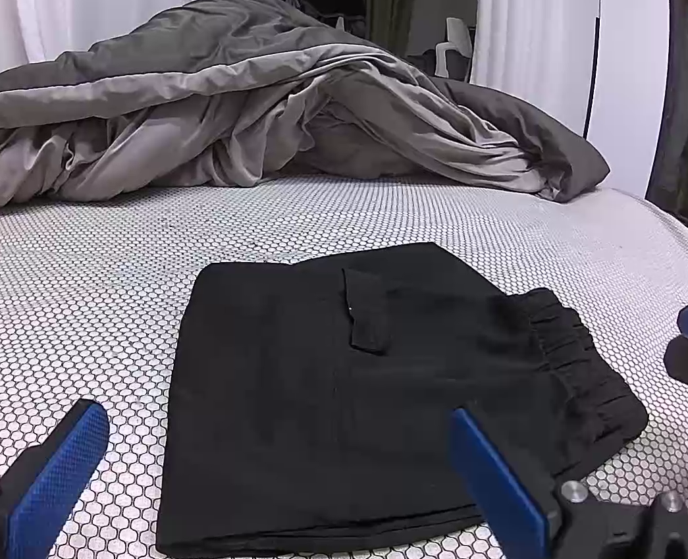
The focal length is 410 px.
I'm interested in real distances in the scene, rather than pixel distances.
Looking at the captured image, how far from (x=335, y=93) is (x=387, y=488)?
0.629 meters

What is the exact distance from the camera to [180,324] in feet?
1.385

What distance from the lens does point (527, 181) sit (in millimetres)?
978

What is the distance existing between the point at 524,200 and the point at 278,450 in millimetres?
898

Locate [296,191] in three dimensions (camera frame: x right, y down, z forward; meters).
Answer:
(-0.090, -0.172, 0.788)

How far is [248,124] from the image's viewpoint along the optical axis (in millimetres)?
651

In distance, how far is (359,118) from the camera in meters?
0.740

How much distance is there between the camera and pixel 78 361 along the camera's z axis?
0.345m

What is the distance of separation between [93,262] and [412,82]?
25.75 inches

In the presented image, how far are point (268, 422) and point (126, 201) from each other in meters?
0.550

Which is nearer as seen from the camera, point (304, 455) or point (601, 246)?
point (304, 455)

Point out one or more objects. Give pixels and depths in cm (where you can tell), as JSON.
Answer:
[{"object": "honeycomb-patterned bed sheet", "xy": [38, 334], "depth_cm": 36.1}, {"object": "black pants", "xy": [341, 393]}, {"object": "crumpled grey duvet", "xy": [236, 123], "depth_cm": 64.8}]

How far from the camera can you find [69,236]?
0.542 meters

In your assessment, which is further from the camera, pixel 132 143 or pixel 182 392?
pixel 132 143

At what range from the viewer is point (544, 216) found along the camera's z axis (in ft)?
2.915

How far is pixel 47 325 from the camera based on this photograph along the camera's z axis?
0.376 metres

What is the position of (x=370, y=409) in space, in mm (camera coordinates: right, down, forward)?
(25, 109, 337)

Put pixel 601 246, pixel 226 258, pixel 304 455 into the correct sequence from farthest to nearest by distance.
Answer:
pixel 601 246, pixel 226 258, pixel 304 455
